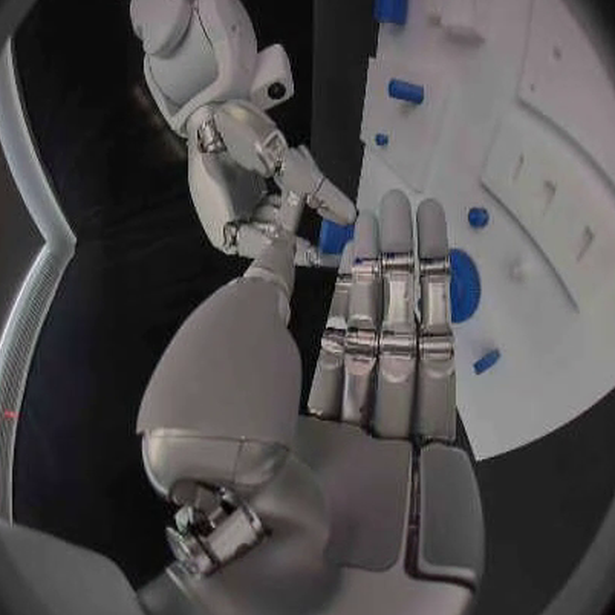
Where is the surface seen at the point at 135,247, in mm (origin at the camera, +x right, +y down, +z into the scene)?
(-938, -260, 892)

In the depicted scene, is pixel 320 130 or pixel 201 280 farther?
pixel 201 280

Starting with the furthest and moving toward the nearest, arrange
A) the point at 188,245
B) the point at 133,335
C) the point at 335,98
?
the point at 188,245 → the point at 133,335 → the point at 335,98

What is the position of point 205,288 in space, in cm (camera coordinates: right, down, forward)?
(-39.6, -5.9, 76.0)

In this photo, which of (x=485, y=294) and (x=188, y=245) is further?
(x=188, y=245)

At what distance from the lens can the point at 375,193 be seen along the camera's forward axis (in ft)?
0.90

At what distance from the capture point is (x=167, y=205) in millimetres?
1057

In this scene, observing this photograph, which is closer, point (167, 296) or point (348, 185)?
point (348, 185)

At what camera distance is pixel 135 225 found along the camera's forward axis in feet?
3.22

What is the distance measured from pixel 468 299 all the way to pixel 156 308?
3.079ft

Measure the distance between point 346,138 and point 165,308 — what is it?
78.0 centimetres

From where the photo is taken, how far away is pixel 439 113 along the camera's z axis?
139 mm

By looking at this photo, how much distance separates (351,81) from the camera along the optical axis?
0.896ft

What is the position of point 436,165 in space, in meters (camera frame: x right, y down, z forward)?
(0.126, -0.108, 0.163)

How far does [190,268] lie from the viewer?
81.4cm

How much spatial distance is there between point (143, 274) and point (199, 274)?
331mm

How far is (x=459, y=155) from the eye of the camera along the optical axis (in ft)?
0.44

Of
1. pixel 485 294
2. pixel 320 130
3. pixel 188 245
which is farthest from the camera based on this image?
pixel 188 245

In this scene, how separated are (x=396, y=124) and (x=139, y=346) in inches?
35.04

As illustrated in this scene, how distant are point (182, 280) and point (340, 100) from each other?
779 millimetres

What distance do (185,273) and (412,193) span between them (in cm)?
87.5

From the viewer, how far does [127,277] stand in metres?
0.79

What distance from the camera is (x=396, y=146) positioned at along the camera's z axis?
0.655ft
